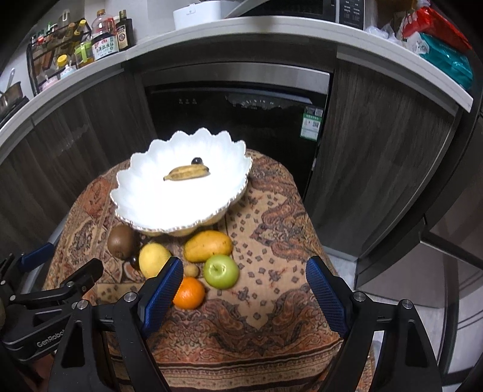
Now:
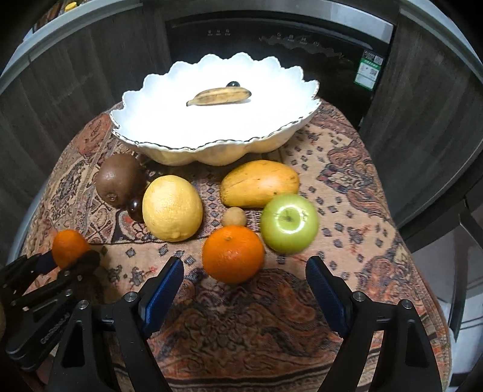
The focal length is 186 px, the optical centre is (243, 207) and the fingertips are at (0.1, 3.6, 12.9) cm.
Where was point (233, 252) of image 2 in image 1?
[184, 291]
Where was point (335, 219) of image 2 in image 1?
[259, 265]
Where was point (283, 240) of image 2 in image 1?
[214, 282]
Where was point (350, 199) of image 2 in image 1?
[274, 249]
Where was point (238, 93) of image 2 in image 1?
[199, 170]
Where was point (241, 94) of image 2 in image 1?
[201, 171]
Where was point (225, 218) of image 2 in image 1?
[185, 269]
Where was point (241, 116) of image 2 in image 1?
[201, 191]
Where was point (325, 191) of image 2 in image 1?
[255, 246]
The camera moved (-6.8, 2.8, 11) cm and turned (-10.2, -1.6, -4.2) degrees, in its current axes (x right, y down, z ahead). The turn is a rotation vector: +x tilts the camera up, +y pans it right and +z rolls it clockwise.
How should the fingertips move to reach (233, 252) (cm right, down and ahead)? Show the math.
Match in image 1: (184, 291)
Lens distortion: too large to triangulate
Depth ≈ 12.7 cm
Right of the camera = (x - centre x) · depth / focal length = (233 - 243) · 12.7 / 186 = -0.7 cm
Down from the camera = (y - centre y) · depth / focal length = (252 - 207) · 12.7 / 186 = 3.1 cm
From the fingertips = (right, down, depth) - fingertips = (-0.7, 3.1, 12.7) - (0.1, 3.6, 12.9) = (-0.8, -0.5, -0.2) cm
Between the fingers? yes
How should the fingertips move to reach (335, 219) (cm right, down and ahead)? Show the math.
Match in image 1: (259, 265)
Lens distortion: too large to triangulate
Depth ≈ 17.6 cm
Right of the camera ≈ 9.4 cm
Down from the camera ≈ 1.3 cm
From the fingertips = (right, down, depth) - fingertips = (9.4, 1.3, 17.6) - (0.1, 3.6, 12.9) = (9.3, -2.3, 4.7) cm
Between the fingers? no
